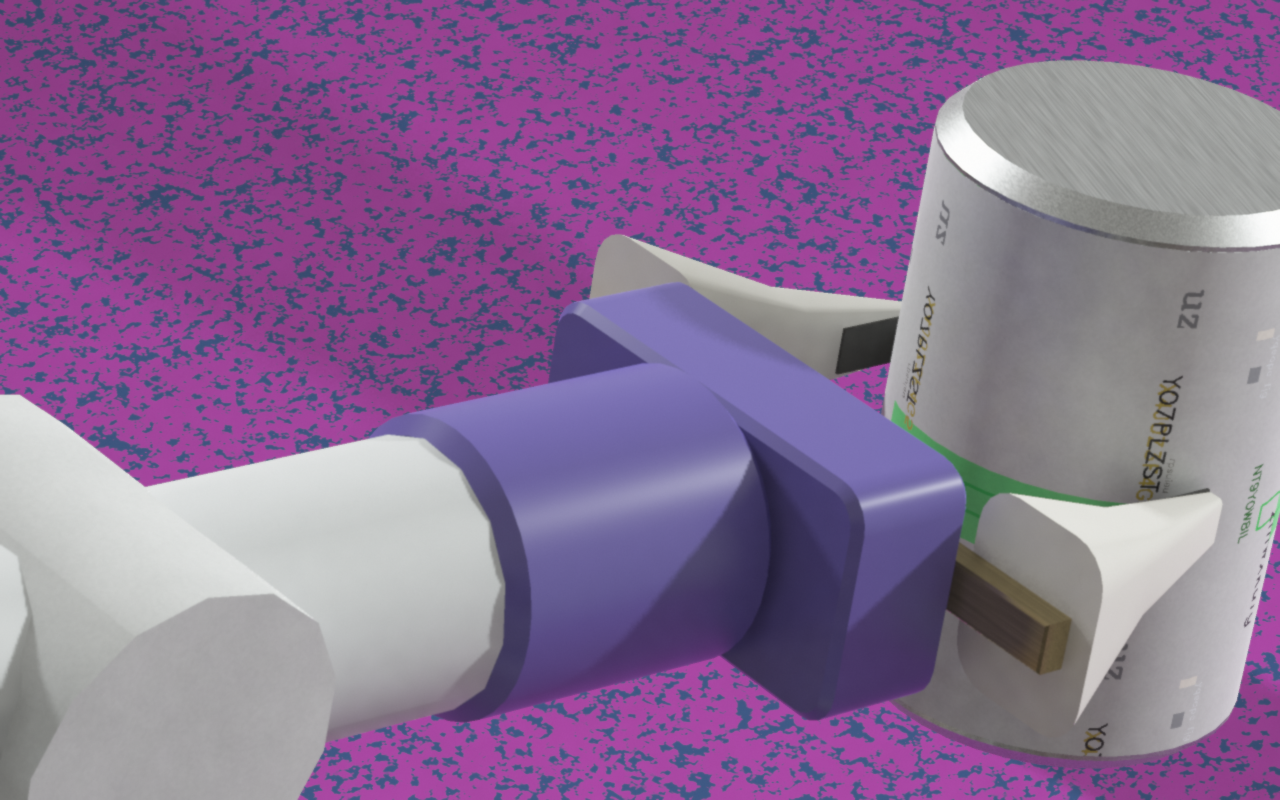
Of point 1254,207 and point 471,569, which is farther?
point 1254,207

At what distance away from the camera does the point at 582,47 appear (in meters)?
2.987

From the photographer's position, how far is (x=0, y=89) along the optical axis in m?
2.940

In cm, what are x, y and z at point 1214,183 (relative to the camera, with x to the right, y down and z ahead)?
(9.9, -3.7, 85.4)

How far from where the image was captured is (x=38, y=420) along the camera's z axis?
0.768 metres

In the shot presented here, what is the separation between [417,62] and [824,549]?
2.180 m

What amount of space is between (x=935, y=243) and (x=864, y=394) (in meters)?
1.853

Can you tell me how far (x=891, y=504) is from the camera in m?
0.806

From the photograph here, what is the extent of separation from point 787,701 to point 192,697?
126 mm

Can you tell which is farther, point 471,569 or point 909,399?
point 909,399

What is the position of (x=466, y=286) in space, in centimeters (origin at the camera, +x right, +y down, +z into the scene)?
(-9.8, -6.4, 279.0)

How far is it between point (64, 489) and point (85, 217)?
6.909ft

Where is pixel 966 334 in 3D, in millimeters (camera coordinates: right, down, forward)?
(57, -11, 860)

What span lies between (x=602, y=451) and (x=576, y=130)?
212.3cm

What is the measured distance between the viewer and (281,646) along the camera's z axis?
745mm

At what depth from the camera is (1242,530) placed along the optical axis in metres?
0.875

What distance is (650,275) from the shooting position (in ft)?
2.901

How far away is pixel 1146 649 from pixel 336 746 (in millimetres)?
1625

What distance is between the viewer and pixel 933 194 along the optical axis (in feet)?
2.842

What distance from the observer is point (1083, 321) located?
0.846 metres

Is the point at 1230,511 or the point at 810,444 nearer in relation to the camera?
the point at 810,444
